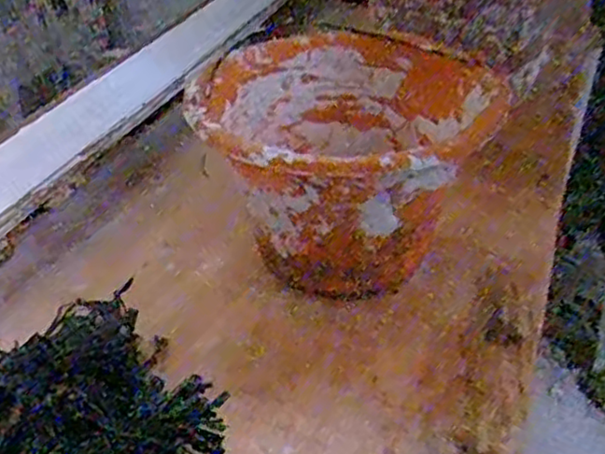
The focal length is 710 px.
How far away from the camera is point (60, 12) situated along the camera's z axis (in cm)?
209.4

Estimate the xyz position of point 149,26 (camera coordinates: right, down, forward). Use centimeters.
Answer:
(-44.0, -57.8, 204.3)

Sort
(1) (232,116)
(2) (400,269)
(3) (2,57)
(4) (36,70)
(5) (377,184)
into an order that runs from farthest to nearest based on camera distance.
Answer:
1. (4) (36,70)
2. (3) (2,57)
3. (1) (232,116)
4. (2) (400,269)
5. (5) (377,184)

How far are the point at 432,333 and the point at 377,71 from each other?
10.11 inches

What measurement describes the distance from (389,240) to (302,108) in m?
0.197

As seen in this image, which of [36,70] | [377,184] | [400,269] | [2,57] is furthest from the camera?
[36,70]

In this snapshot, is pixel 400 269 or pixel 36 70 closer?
pixel 400 269

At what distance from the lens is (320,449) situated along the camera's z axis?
0.489 meters

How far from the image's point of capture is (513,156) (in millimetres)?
599

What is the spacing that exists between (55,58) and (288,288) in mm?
1844

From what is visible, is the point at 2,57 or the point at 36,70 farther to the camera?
the point at 36,70

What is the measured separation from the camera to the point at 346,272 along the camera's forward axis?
1.910 feet

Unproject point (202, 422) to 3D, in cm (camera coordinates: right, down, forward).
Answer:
(-6.4, 12.4, 45.0)

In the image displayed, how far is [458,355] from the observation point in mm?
546

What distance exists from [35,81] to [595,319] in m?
2.121

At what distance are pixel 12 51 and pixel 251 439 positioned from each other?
1883mm

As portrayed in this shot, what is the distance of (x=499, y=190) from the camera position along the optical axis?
0.624 m

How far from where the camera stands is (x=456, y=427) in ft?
1.645

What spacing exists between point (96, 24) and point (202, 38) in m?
1.002

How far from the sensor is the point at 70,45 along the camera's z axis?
85.88 inches

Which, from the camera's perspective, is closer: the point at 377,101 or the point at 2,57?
the point at 377,101

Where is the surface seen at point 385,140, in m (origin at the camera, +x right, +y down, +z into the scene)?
(0.081, -0.085, 0.705)

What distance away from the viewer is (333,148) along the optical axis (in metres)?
0.708
